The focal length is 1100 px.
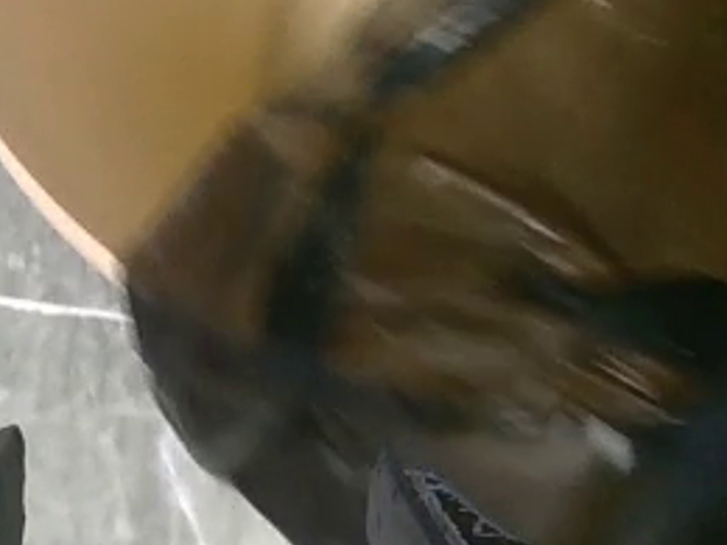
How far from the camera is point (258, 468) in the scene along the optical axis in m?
0.187

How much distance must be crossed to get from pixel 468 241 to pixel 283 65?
11.12 inches

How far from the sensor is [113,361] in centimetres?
42.0

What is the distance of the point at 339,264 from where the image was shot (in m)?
0.157

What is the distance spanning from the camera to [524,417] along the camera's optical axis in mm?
167

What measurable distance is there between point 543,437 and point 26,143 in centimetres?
9.8

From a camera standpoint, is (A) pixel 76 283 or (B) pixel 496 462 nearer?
(B) pixel 496 462

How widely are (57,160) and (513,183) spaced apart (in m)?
0.082

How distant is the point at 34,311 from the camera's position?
0.425 meters

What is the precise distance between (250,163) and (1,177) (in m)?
0.309

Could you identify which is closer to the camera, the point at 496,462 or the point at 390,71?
the point at 390,71

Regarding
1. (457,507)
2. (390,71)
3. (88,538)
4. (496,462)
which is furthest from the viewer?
(88,538)

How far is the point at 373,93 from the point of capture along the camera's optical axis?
14.8 centimetres

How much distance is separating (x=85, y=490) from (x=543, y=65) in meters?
0.317

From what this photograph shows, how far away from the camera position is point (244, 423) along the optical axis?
7.00 inches

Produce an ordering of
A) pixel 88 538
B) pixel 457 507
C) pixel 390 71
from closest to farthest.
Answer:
1. pixel 457 507
2. pixel 390 71
3. pixel 88 538

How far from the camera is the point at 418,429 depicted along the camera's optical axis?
0.169m

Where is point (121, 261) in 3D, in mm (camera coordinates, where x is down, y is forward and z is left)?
(-2, 170, 38)

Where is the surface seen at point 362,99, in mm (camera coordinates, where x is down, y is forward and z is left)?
(-23, 148, 0)

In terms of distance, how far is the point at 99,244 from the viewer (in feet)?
0.563

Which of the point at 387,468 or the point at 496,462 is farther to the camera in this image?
the point at 496,462

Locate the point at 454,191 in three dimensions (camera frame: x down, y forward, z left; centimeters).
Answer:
(-1.1, 15.5, -1.2)

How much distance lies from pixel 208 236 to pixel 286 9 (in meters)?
0.287
